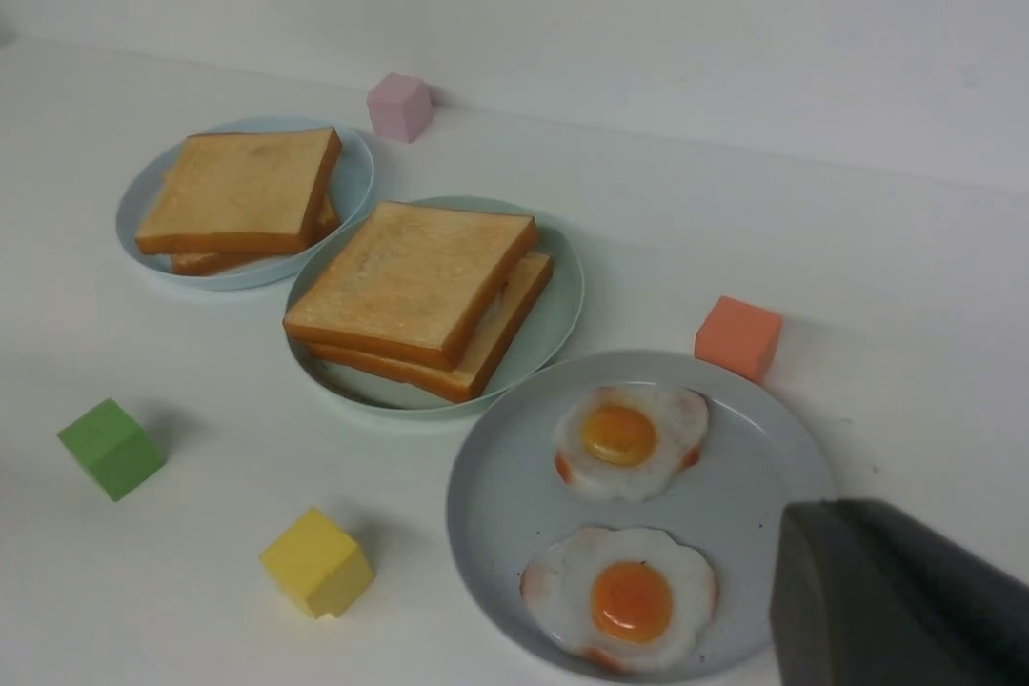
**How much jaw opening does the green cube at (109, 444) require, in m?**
0.047 m

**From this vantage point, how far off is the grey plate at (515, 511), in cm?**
44.2 cm

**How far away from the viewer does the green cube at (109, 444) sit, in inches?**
18.2 in

